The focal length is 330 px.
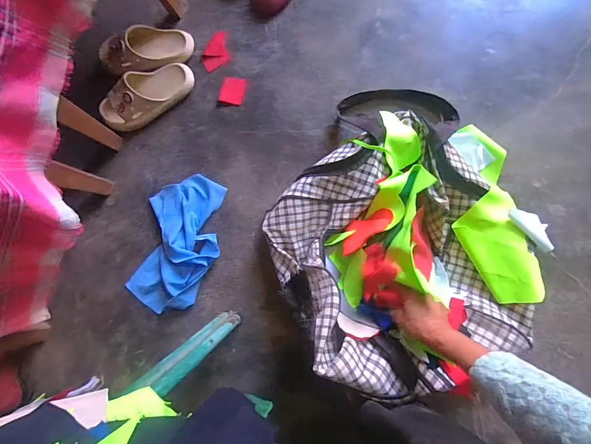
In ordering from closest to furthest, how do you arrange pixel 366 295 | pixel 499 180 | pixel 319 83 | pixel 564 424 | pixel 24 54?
pixel 564 424 → pixel 24 54 → pixel 366 295 → pixel 499 180 → pixel 319 83

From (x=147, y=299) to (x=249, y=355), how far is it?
24.4cm

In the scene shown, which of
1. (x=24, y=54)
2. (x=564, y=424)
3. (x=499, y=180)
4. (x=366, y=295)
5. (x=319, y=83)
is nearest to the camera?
(x=564, y=424)

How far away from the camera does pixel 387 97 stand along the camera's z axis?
0.71 meters

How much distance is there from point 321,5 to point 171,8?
1.110 feet

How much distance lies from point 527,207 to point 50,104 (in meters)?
0.81

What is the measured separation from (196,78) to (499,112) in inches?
25.59

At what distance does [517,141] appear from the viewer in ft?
2.11

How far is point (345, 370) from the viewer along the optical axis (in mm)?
480

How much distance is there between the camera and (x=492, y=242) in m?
0.59

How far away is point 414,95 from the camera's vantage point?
69.1cm

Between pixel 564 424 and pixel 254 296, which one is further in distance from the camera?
pixel 254 296

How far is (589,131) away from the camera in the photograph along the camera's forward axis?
636 millimetres

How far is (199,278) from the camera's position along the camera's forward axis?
26.39 inches

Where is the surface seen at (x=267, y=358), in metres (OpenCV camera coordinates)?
(-0.058, 0.278, 0.669)

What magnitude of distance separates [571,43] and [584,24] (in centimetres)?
5.1

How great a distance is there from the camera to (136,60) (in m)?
0.73

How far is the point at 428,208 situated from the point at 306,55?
0.42 metres

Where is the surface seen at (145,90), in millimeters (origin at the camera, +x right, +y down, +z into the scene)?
(-323, -283, 704)

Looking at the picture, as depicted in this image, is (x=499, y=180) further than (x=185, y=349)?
Yes

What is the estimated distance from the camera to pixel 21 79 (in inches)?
15.86

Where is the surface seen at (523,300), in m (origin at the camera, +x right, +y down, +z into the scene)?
(0.394, 0.135, 0.567)

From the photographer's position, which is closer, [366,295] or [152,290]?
[366,295]
